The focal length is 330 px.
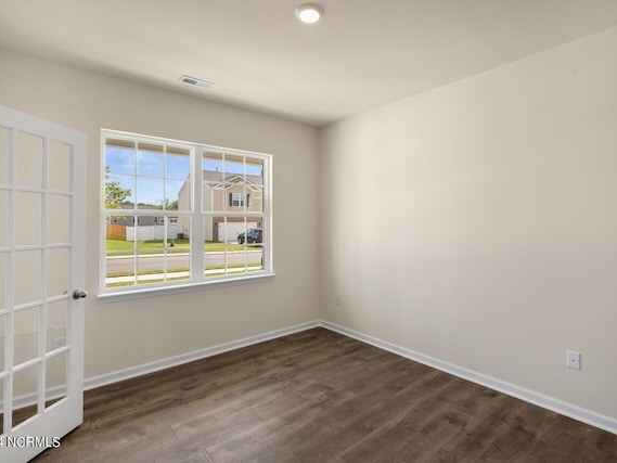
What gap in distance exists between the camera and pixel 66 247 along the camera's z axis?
2.22 m

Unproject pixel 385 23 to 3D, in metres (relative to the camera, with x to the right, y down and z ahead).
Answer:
(0.51, -1.38, 2.17)

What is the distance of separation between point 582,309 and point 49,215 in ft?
12.2

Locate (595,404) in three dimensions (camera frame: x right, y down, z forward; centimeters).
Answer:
(203, 122, 230)

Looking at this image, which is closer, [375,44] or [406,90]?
[375,44]

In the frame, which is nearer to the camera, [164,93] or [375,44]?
[375,44]

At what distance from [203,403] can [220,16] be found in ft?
9.16

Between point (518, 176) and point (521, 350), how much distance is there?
1.42 metres

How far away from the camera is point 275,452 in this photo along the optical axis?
2023 millimetres

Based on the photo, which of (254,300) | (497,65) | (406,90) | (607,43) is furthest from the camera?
(254,300)

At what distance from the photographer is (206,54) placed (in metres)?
2.58

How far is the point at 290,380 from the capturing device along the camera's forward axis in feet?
9.77

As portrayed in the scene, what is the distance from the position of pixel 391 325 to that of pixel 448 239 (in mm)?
1187

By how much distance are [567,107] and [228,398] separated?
3435 millimetres

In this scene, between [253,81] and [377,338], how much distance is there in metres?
3.06

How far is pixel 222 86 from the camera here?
3.16 meters

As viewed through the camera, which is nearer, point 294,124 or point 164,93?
point 164,93

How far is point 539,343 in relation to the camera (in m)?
2.56

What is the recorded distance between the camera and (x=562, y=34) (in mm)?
2288

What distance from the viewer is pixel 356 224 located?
160 inches

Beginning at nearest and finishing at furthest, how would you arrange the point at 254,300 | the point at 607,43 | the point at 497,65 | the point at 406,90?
the point at 607,43, the point at 497,65, the point at 406,90, the point at 254,300

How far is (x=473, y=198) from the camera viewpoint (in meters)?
2.95

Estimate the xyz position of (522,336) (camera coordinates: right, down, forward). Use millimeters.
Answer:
(1740, 856, 2657)
